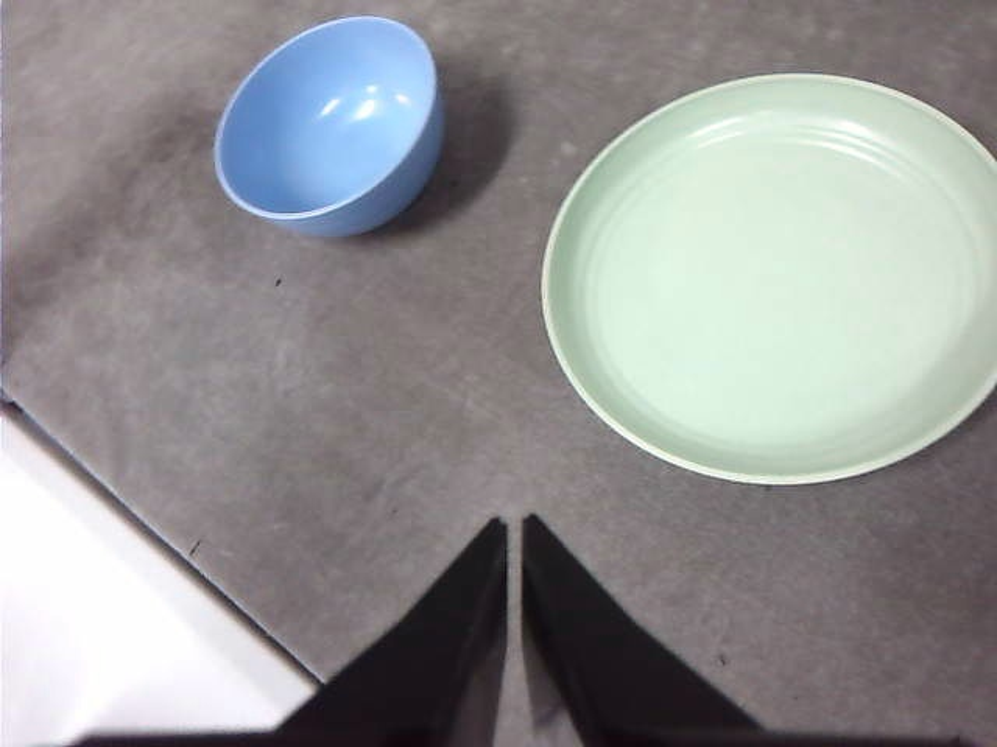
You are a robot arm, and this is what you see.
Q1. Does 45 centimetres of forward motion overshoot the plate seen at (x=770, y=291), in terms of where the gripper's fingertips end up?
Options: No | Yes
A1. Yes

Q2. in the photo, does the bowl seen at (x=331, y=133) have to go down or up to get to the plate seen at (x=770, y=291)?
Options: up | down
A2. down

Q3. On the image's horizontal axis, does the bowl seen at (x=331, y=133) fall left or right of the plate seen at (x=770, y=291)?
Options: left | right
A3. left

